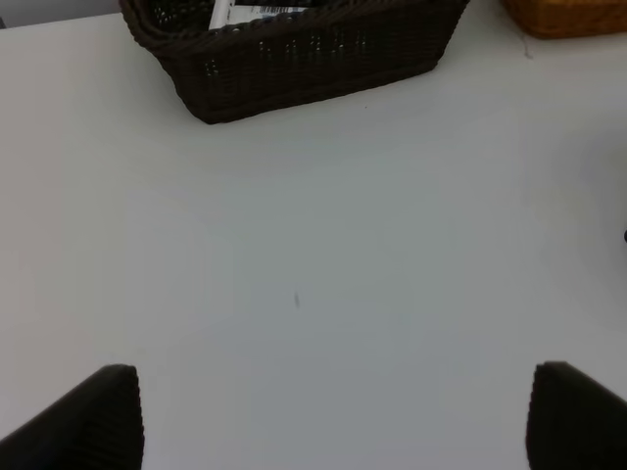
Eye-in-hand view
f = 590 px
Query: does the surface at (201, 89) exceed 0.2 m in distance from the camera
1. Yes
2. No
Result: 1
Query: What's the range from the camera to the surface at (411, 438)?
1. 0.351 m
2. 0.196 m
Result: 1
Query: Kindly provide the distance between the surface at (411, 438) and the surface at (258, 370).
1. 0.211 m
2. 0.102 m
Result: 2
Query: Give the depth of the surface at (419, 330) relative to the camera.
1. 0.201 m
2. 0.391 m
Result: 2
